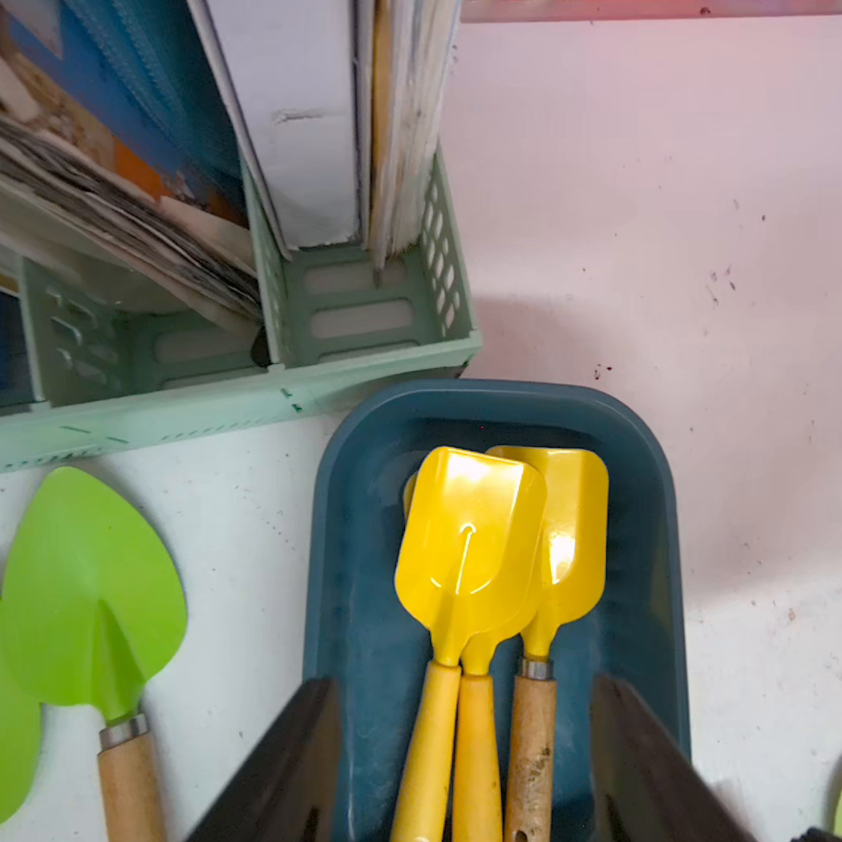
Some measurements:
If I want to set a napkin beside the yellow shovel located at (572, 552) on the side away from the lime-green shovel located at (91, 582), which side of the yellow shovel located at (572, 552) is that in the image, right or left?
right
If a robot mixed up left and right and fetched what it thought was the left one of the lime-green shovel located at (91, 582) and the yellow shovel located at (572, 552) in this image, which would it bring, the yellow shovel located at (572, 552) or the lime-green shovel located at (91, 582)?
the yellow shovel
